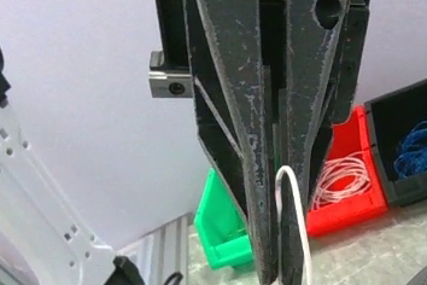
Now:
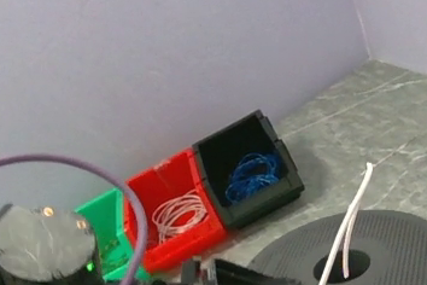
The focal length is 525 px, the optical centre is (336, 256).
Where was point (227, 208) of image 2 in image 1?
[394, 182]
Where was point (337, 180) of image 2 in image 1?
out of view
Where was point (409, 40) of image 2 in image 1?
out of view
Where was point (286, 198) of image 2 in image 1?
out of view
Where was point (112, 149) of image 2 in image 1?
hidden
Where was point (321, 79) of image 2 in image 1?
out of view
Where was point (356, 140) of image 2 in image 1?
out of view
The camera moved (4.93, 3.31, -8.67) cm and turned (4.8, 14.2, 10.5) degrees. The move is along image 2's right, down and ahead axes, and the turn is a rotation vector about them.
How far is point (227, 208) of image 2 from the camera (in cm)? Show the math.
Same point in image 1: (394, 182)
Lens distortion: small
Corrected for the turn = (394, 182) rotated by (-4.8, -14.2, -10.5) degrees = (253, 229)
Parallax in x = 253 - 227 = 26 px
Pixels from centre = 253 - 336 = -83 px
Depth = (focal length * move right - pixels from centre * move ahead) / parallax = (525 * 4.93 - (-83) * (-8.67)) / 26 = (2588.25 - 719.61) / 26 = 1868.64 / 26 = 71.9 cm
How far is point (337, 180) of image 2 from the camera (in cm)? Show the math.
Same point in image 1: out of view, so can't triangulate
Depth by eye ~ 74.3 cm
